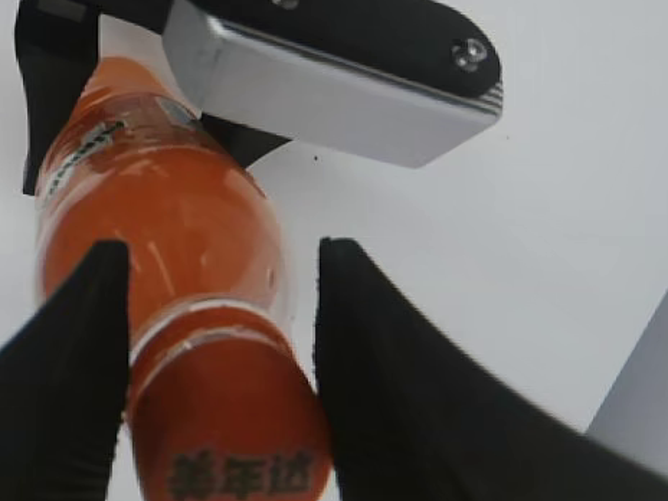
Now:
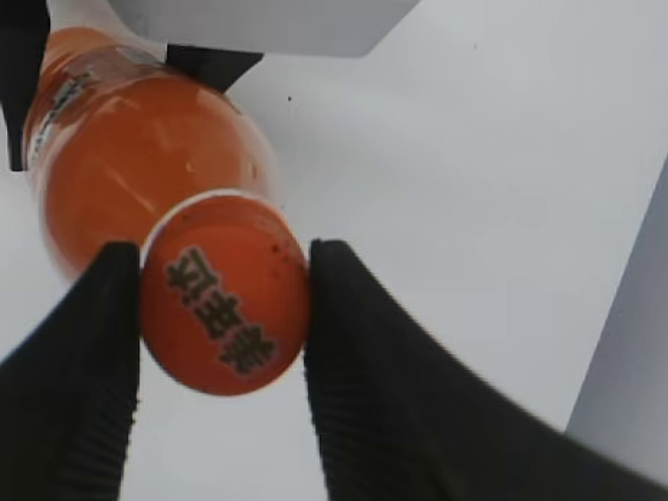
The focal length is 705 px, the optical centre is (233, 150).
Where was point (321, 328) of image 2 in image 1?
on the gripper
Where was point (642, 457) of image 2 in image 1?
out of view
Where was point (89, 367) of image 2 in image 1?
on the gripper
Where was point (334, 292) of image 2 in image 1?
on the gripper
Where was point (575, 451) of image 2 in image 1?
on the gripper
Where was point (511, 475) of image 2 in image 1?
on the gripper
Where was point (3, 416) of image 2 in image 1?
on the gripper
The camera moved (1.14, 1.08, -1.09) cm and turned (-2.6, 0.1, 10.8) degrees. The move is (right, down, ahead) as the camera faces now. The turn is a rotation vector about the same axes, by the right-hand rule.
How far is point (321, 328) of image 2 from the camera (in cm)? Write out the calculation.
Same point in image 1: it moves with the camera, so can't triangulate
Estimated depth ≈ 10.4 cm
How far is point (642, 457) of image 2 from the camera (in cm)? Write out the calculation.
Same point in image 1: out of view, so can't triangulate
Estimated depth ≈ 50.4 cm
